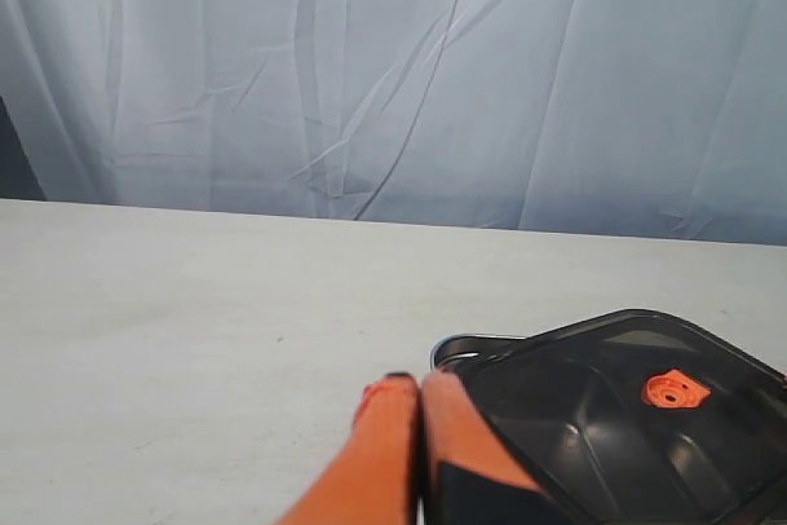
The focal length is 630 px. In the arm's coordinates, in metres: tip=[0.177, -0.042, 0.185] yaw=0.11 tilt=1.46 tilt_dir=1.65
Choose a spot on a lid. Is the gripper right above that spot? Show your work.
Lid: pixel (633, 449)
Spot straight below the gripper: below the image
Offset right in the image ≈ 0.178 m
Offset up in the image ≈ 0.206 m
Image right, in the arm's axes = (cos(yaw), sin(yaw)) = (cos(0.11), sin(0.11)) = (0.994, 0.110)
Image up, in the arm's axes = (-sin(yaw), cos(yaw)) = (-0.110, 0.994)
Move = offset right × image right + offset up × image up = 0.178 × (0.994, 0.110) + 0.206 × (-0.110, 0.994) = (0.154, 0.224) m
New position = tip + move = (0.177, -0.042) + (0.154, 0.224) = (0.331, 0.182) m
Length of the move = √(0.154² + 0.224²) = 0.272 m
Lined up (within 0.02 m)? 0.272 ≥ 0.02, so no
